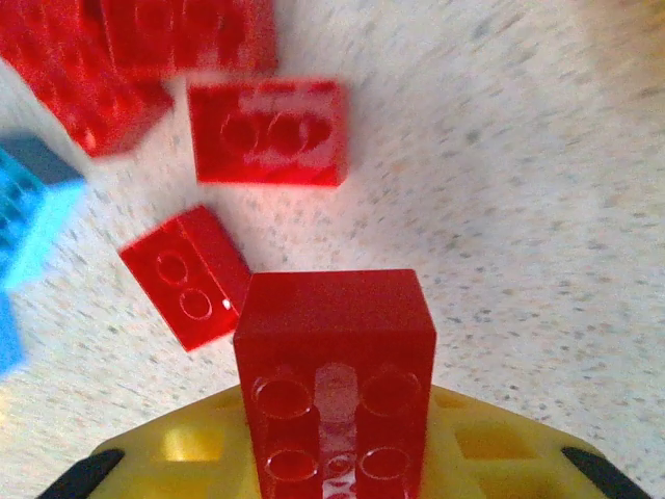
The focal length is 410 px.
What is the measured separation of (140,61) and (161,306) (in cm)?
8.6

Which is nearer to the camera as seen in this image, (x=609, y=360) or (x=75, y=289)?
(x=609, y=360)

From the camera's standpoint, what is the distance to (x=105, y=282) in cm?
18.7

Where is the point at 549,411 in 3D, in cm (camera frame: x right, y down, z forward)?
(8.7, 6.3, 16.2)

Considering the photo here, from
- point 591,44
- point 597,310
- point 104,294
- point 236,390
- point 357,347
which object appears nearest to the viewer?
point 357,347

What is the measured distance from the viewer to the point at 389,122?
0.453 ft

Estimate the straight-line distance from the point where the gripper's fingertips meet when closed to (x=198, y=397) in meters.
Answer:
0.131

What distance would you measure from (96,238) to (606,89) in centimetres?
20.2

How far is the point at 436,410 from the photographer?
7.5 cm

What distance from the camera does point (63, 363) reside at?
0.210 metres

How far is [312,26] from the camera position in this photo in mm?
133

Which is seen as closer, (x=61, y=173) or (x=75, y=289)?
(x=61, y=173)

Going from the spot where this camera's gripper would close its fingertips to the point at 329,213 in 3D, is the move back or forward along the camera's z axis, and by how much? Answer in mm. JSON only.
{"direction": "forward", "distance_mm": 60}

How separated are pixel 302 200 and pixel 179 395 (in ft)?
0.399

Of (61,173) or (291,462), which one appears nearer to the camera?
(291,462)

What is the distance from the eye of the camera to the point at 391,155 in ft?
0.465

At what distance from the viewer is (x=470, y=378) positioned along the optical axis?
0.165 meters

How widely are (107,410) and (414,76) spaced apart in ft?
0.725

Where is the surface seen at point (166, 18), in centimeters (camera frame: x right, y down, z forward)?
(-5.0, -7.0, 11.9)

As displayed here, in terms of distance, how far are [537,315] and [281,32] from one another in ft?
0.444

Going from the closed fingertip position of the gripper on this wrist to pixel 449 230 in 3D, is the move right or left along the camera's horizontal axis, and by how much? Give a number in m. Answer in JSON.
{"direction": "right", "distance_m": 0.040}

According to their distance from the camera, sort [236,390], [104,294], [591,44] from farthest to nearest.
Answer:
[104,294] → [591,44] → [236,390]

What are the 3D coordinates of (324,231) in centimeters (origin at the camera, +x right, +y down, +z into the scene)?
(-0.4, -0.9, 15.6)

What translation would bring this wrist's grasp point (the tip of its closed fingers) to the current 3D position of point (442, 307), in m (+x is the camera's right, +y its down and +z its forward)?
(0.040, -0.014, 0.064)

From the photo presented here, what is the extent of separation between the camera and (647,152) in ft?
0.411

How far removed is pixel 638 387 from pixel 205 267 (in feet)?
0.549

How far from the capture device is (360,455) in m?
0.070
